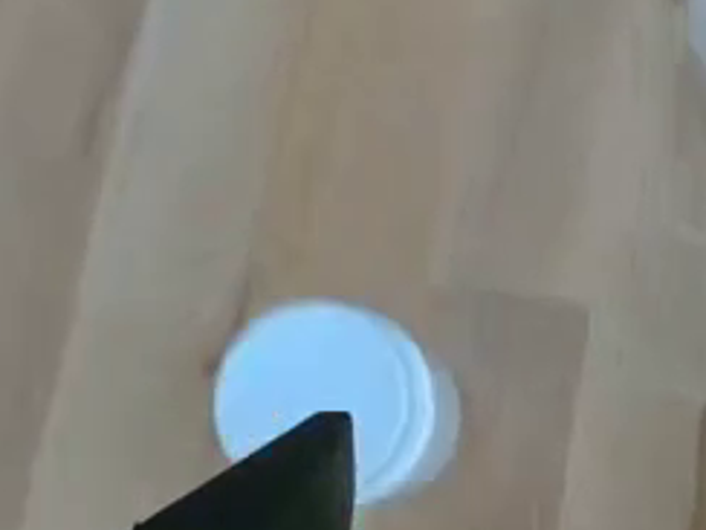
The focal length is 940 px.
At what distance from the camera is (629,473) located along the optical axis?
223 millimetres

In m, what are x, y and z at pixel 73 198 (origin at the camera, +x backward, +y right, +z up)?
(-0.272, -0.074, 0.018)

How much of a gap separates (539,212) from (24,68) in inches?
5.93

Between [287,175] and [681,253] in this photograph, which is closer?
[681,253]

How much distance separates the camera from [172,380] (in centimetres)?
25.5

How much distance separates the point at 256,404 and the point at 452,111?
0.366 ft

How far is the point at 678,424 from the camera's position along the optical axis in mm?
223

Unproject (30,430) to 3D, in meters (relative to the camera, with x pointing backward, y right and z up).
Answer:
(-0.261, -0.083, -0.044)

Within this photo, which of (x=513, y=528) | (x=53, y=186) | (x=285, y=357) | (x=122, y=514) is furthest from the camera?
(x=53, y=186)

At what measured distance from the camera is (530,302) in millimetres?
237

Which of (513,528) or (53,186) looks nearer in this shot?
(513,528)

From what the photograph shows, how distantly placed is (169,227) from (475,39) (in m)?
0.096

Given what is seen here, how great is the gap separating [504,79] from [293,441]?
175mm

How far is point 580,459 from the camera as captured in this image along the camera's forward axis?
0.227m

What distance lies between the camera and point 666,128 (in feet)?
0.781

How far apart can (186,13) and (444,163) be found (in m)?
0.086

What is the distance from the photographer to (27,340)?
267 mm

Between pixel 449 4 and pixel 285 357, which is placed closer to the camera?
pixel 285 357

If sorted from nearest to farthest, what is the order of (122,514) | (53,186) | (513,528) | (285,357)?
1. (285,357)
2. (513,528)
3. (122,514)
4. (53,186)

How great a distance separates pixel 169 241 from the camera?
0.263 metres

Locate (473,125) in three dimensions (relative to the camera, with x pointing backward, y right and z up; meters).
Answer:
(-0.250, 0.032, 0.037)

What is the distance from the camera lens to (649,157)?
238mm

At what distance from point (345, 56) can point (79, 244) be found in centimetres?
8.8
